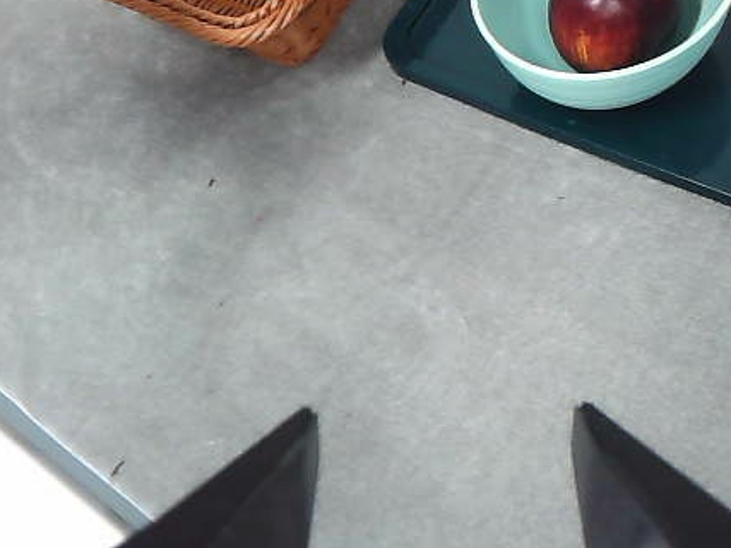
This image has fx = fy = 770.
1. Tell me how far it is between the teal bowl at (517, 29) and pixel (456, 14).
around 6.7 cm
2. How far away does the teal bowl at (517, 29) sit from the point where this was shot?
around 37.8 cm
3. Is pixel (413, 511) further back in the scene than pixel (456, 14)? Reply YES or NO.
NO
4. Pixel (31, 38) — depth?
around 56.0 cm
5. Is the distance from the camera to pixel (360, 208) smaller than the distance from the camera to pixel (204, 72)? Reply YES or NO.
YES
